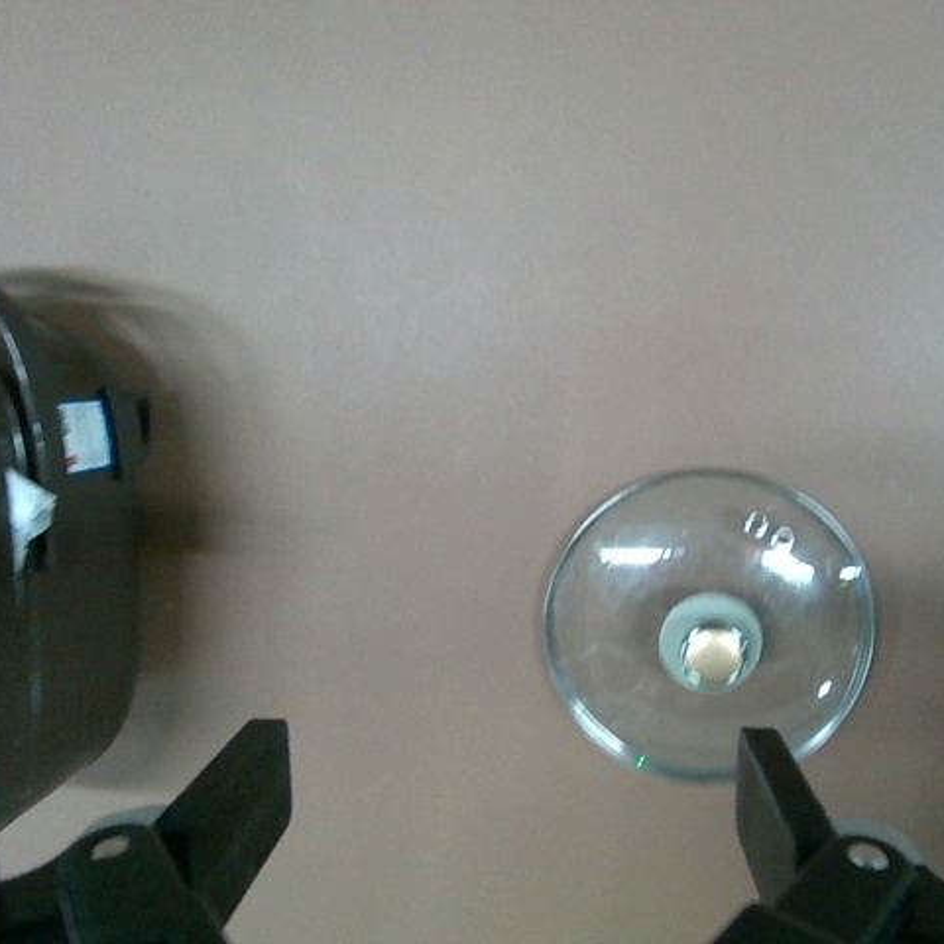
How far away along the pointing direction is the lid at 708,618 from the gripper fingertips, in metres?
0.351 metres.
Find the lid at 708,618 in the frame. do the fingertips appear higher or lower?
Lower.
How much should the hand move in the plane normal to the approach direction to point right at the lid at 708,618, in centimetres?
10.9 centimetres right and 6.3 centimetres down.
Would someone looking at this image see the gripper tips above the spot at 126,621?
No.
